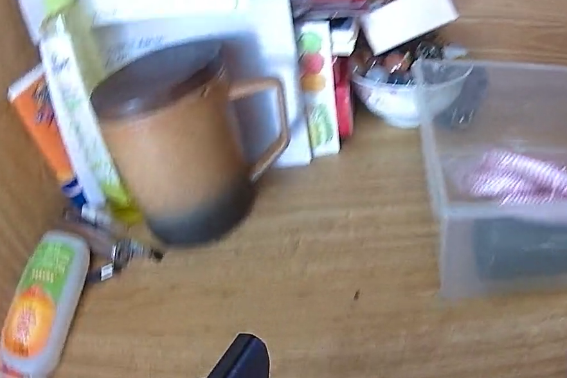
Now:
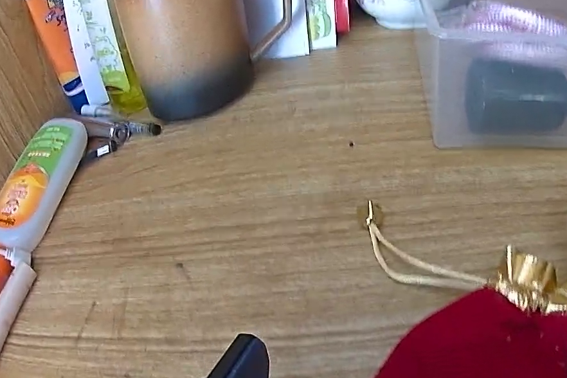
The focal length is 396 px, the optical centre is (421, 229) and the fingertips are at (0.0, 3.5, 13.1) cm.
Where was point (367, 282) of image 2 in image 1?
out of view
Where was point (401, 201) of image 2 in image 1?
[408, 367]
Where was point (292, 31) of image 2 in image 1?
[291, 143]
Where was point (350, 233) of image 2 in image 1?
out of view
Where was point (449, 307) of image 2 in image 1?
out of view
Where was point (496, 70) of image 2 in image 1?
[506, 225]
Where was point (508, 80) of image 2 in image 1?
[518, 233]
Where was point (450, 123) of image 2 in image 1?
[458, 277]
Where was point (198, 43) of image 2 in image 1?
[192, 175]
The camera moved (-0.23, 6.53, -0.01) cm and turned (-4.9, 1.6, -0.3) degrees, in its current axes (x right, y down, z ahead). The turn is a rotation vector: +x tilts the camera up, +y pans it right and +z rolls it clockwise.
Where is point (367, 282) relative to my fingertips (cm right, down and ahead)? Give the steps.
Match in image 1: out of view, so can't triangulate
Depth ~ 16.2 cm
Right of the camera = (x - centre x) * depth / focal length = (367 - 421) * 16.2 / 396 = -2.2 cm
Down from the camera = (y - centre y) * depth / focal length = (282 - 229) * 16.2 / 396 = 2.2 cm
From the fingertips = (right, down, depth) - fingertips = (-2.2, 2.2, 16.2) - (0.0, 3.5, 13.1) = (-2.2, -1.3, 3.1) cm
Between the fingers? no
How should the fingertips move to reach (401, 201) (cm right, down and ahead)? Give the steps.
Match in image 1: (408, 367)
Lens distortion: small
Without the rotation = (408, 367) rotated by (4.9, -1.6, 0.3) degrees = (397, 330)
Shift in y = 330 - 201 = 129 px
Pixels from centre = 330 - 229 = 101 px
Depth = (focal length * move down - pixels from centre * move ahead) / shift = (396 * 6.53 - 101 * (-0.01)) / 129 = (2585.88 - (-1.01)) / 129 = 2586.89 / 129 = 20.1 cm
Right of the camera = (x - centre x) * depth / focal length = (401 - 421) * 20.1 / 396 = -1.0 cm
Down from the camera = (y - centre y) * depth / focal length = (201 - 229) * 20.1 / 396 = -1.4 cm
From the fingertips = (right, down, depth) - fingertips = (-1.0, -1.4, 20.1) - (0.0, 3.5, 13.1) = (-1.0, -4.9, 7.0) cm
Between the fingers? no
